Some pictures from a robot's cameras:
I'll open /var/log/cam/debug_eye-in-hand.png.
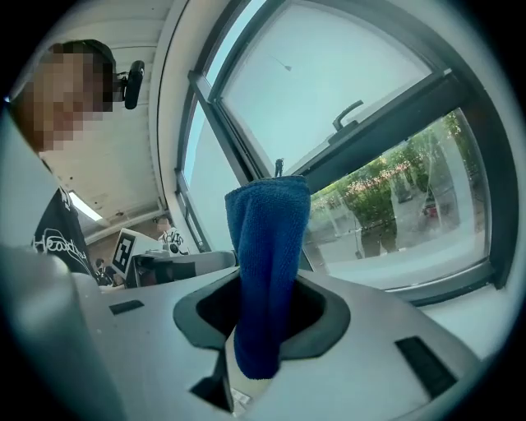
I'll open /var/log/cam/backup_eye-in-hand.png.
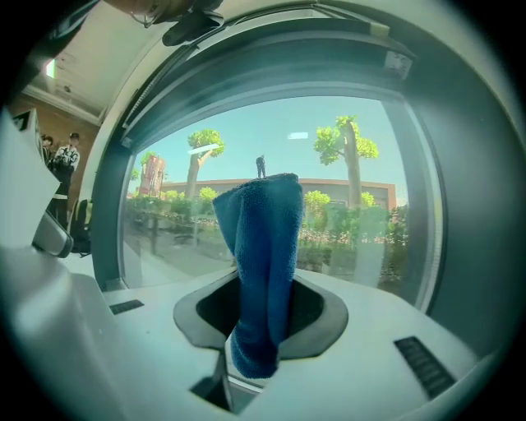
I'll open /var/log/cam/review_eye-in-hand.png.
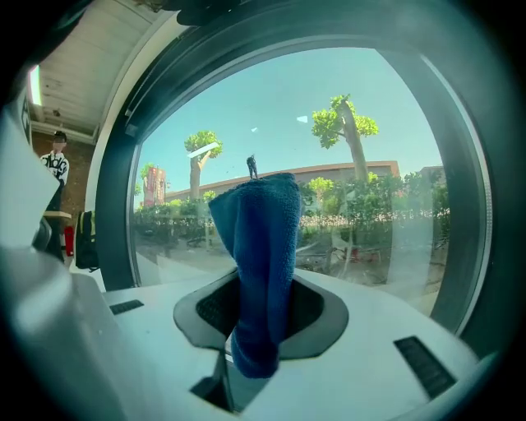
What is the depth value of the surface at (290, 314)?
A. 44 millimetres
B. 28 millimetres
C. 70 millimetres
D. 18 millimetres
C
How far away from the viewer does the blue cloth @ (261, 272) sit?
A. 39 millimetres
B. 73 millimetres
B
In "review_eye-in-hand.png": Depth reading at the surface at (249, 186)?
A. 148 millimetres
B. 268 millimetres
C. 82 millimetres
C
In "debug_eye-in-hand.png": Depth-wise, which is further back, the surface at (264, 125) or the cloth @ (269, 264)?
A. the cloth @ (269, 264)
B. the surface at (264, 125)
B
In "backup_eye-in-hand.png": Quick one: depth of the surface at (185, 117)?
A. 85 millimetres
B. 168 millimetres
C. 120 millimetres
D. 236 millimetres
D
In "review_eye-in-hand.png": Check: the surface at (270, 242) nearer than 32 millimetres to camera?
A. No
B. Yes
A
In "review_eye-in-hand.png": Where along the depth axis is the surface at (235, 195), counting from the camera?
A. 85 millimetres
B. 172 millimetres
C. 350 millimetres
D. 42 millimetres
A
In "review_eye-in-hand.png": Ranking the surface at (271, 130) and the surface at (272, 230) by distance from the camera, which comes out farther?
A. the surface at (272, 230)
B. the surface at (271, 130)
B
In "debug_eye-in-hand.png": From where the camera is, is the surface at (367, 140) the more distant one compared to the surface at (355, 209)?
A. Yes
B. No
B
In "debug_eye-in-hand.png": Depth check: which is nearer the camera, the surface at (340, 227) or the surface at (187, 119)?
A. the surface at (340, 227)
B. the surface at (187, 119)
A
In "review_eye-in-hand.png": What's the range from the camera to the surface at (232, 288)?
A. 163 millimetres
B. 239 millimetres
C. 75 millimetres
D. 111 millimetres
C
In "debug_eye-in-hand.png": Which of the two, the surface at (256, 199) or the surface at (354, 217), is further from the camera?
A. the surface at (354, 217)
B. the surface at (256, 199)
A
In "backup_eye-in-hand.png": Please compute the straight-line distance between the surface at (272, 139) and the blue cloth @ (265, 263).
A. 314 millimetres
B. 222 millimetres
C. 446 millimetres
B
